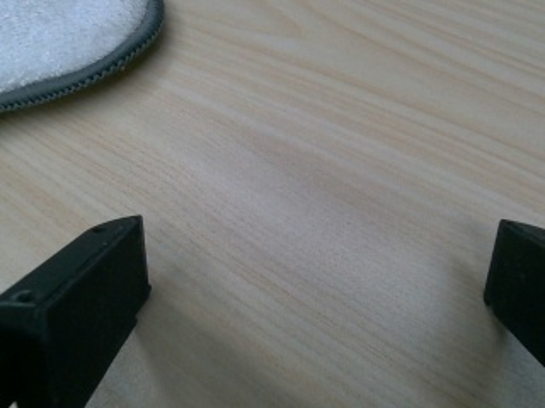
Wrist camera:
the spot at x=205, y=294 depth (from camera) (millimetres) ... 99
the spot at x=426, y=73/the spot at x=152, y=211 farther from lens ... spot at x=426, y=73
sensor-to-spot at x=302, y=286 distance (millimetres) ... 99
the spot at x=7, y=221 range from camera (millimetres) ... 110
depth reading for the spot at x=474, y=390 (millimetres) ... 87
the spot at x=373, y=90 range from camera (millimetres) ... 132
